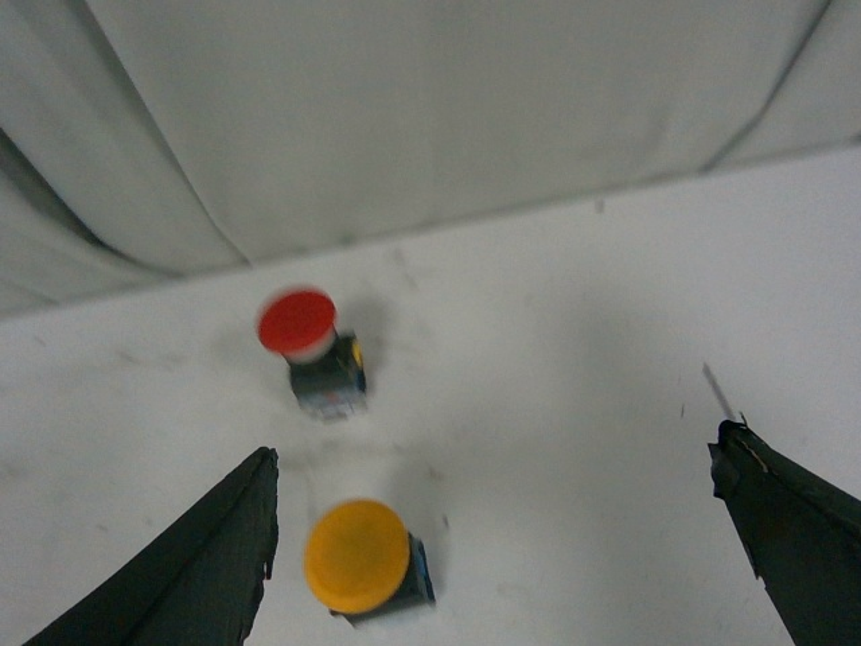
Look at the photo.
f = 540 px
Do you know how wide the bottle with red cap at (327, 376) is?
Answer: 35 mm
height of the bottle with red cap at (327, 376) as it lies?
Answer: 76 mm
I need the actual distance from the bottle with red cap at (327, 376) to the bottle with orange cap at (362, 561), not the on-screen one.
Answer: 102 mm
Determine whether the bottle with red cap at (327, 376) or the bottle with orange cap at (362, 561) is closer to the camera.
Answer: The bottle with orange cap
